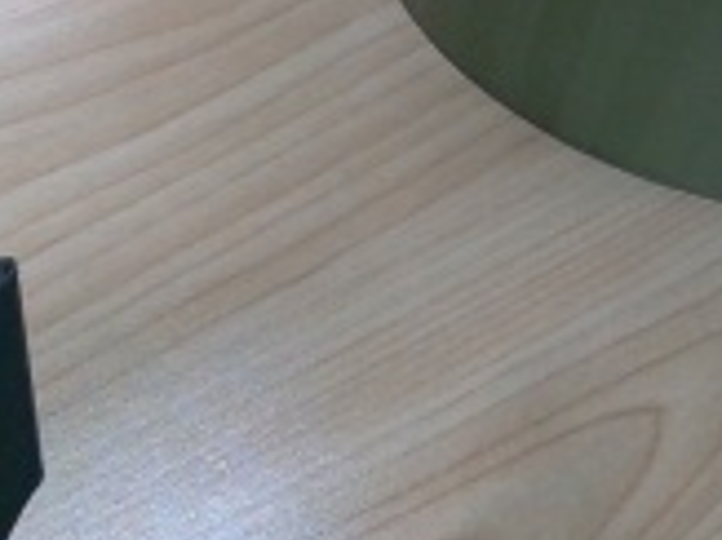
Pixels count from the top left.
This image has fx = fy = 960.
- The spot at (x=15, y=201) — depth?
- About 6.7 inches from the camera.
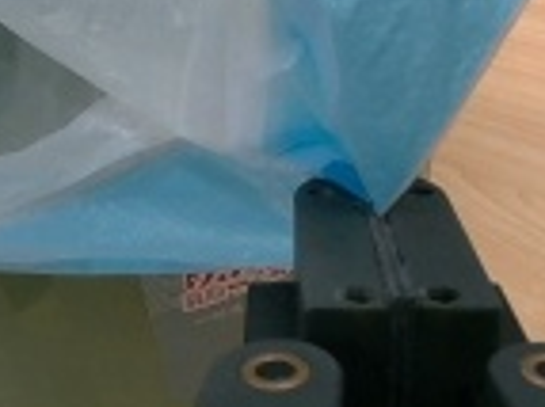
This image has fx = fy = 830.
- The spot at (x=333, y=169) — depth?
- About 4.2 inches from the camera.
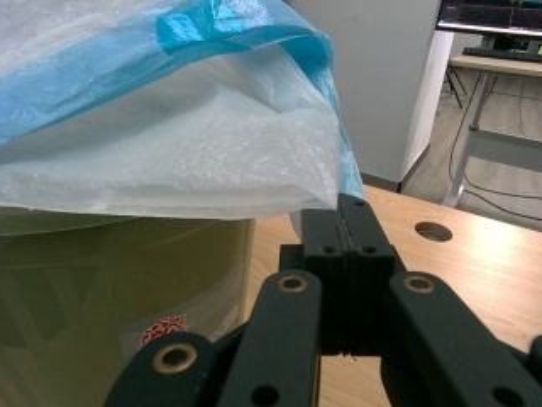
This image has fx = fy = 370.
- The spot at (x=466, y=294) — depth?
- About 14.8 inches from the camera.
